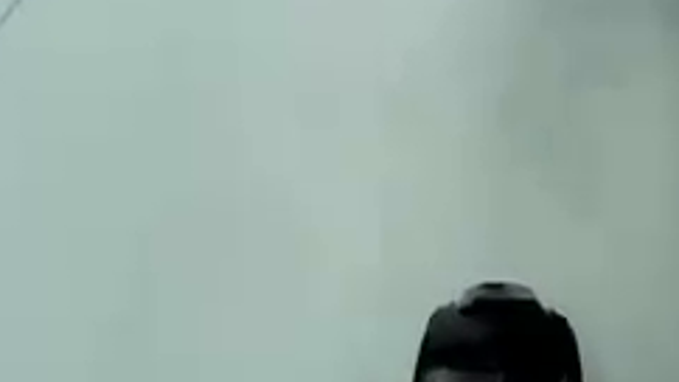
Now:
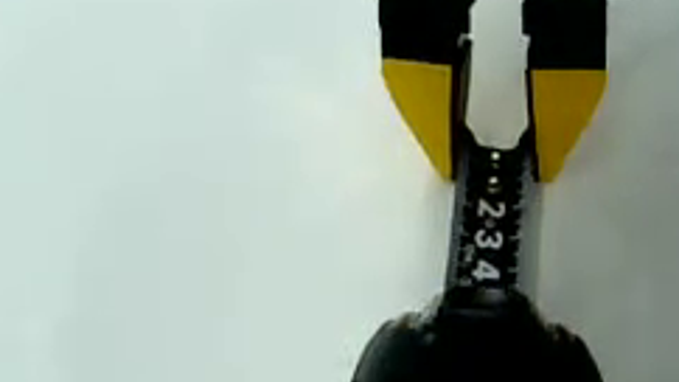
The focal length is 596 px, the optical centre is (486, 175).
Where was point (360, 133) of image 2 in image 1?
[409, 179]
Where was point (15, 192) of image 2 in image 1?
[113, 227]
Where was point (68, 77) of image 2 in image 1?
[151, 129]
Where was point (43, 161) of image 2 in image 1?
[137, 201]
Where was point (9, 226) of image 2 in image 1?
[110, 255]
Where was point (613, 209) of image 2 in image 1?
[608, 235]
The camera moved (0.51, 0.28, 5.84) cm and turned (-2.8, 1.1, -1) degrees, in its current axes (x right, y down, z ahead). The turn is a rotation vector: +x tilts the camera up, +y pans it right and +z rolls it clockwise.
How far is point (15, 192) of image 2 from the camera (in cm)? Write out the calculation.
In image 1: (113, 227)
Lens distortion: too large to triangulate
Estimated depth ≈ 18.5 cm
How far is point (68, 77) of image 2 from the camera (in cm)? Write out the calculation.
In image 1: (151, 129)
Lens distortion: too large to triangulate
Estimated depth ≈ 21.8 cm
